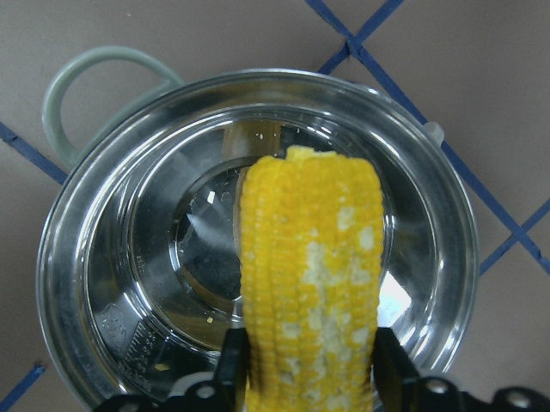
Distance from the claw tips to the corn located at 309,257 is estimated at 4.7 cm.
